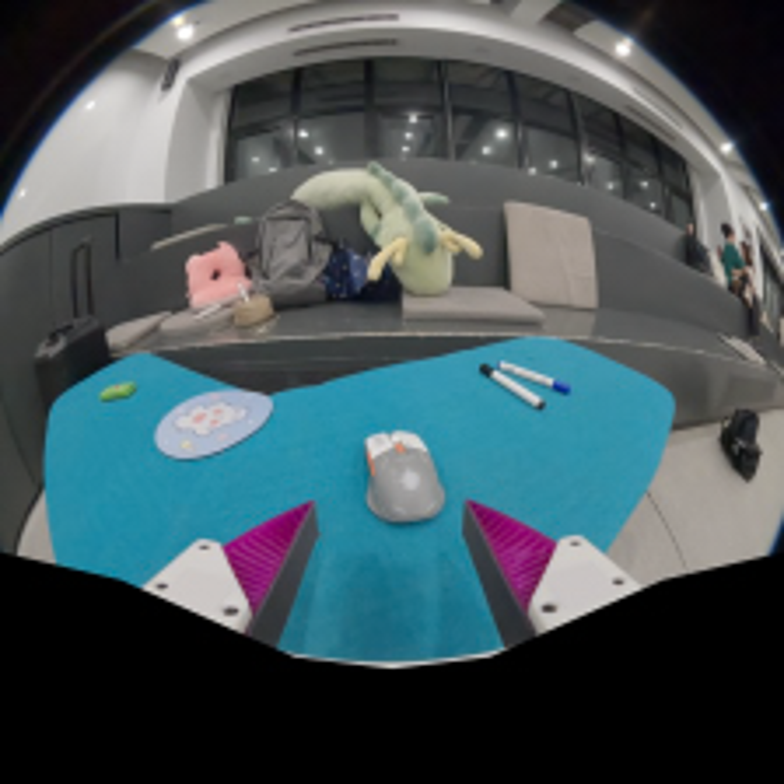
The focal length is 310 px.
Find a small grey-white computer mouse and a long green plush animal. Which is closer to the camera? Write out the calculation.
Small grey-white computer mouse: pixel (404, 484), depth: about 25.7 cm
Long green plush animal: pixel (421, 250), depth: about 90.9 cm
Comparison: 25.7 < 90.9
Closer: small grey-white computer mouse
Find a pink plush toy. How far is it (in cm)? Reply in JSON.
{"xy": [215, 274], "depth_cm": 115.6}
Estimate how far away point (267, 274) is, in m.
1.068
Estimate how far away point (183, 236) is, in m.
1.133
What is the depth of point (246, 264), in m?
1.219
